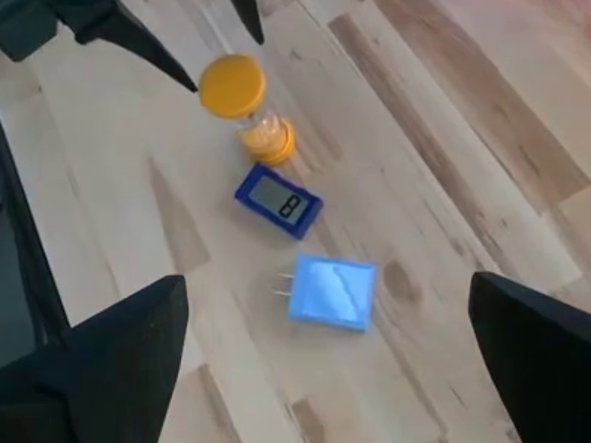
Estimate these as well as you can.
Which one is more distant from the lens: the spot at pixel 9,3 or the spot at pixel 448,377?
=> the spot at pixel 448,377
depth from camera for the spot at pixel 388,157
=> 38cm
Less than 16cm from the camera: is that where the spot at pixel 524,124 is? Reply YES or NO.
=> NO
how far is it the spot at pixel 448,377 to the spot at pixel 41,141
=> 41cm
